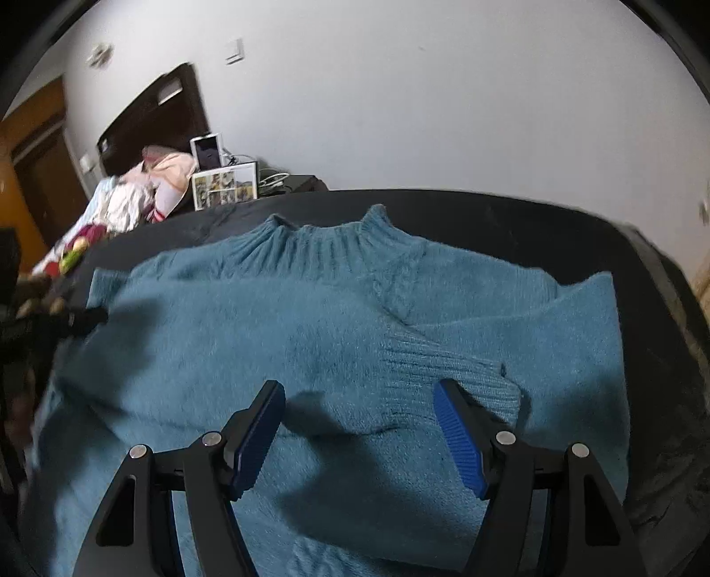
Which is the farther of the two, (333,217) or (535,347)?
(333,217)

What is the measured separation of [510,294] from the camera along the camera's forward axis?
0.16 meters

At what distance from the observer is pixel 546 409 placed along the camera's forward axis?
4.24 inches

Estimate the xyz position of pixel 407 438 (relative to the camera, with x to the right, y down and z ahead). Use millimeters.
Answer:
(21, 58, 113)

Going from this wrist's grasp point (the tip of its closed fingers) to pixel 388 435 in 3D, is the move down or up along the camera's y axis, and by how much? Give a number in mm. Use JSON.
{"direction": "down", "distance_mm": 21}

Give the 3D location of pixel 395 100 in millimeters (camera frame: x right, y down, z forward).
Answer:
(89, -549, 555)

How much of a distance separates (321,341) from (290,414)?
0.04 meters

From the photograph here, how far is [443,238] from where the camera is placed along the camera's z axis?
22.1cm

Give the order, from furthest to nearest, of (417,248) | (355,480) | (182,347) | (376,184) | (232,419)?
(376,184) → (417,248) → (182,347) → (355,480) → (232,419)

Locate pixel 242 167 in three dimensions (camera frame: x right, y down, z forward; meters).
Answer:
(-0.322, -0.386, 0.615)

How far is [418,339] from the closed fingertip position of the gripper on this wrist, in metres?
0.04

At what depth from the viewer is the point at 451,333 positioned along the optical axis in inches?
5.65

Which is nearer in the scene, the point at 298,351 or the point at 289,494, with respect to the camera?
the point at 289,494

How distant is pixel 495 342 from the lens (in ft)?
0.45

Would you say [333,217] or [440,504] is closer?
[440,504]

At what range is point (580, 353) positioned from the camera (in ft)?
0.36

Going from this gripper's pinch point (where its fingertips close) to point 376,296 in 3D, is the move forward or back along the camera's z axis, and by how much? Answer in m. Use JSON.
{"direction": "forward", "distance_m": 0.041}

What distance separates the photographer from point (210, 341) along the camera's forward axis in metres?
0.15

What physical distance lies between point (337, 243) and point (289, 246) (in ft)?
0.13

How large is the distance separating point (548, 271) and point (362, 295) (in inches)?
6.23

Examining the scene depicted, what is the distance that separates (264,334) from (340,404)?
62 mm

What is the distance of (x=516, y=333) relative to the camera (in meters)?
0.14

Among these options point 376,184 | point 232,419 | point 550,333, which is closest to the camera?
point 232,419

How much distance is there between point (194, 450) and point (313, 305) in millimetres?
109

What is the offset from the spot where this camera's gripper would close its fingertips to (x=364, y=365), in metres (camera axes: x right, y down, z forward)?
(0.001, -0.010, 0.002)

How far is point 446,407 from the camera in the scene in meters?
0.10

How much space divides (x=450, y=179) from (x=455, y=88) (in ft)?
0.86
